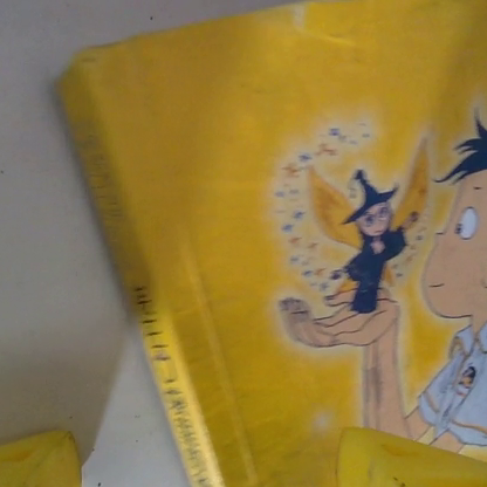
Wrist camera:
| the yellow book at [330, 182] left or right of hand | Right. |
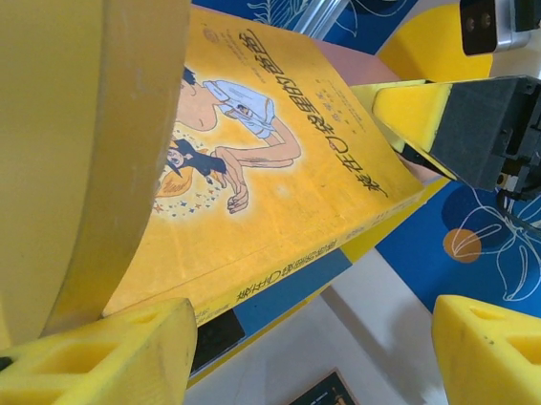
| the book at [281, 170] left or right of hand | Left. |
